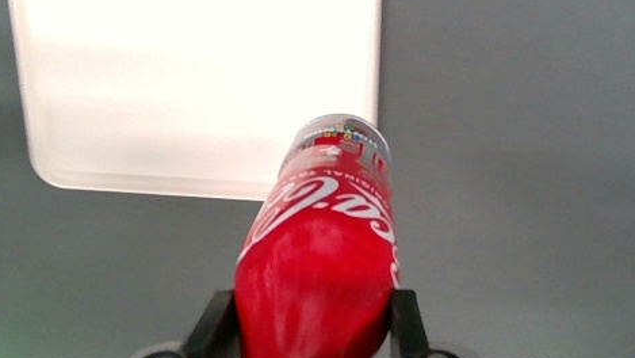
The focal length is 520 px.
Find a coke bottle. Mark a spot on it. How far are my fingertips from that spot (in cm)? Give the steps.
Where the fingertips would meet: at (306, 317), depth ~ 15.5 cm
Coke bottle: at (316, 278), depth ~ 13.4 cm
Ahead = object depth - fingertip depth = 13.4 - 15.5 = -2.1 cm
Right of the fingertips ~ 0.4 cm
Down from the fingertips ~ -1.7 cm
Straight-line distance = sqrt(ahead**2 + right**2 + down**2) = sqrt((-2.1)**2 + 0.4**2 + (-1.7)**2) = 2.7 cm
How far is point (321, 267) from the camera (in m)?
0.14
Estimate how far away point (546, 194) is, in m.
0.54
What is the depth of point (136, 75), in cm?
54.9
